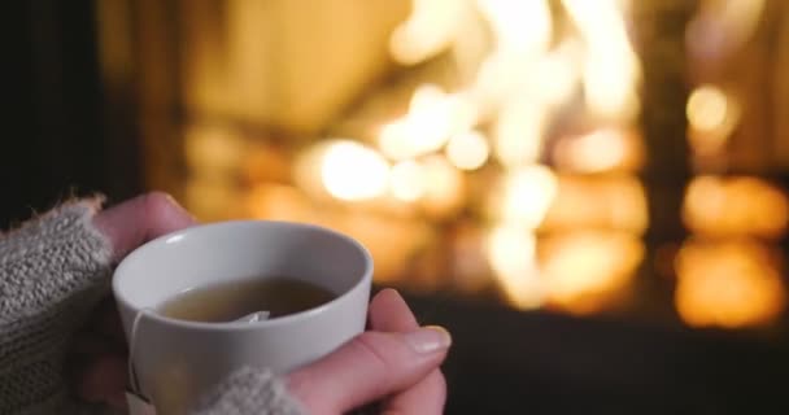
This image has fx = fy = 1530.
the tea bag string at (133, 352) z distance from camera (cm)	55.1
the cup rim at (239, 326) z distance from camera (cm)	52.3
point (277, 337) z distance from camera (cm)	52.9
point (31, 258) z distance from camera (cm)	59.5
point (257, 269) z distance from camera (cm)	61.1
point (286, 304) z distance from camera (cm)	59.8
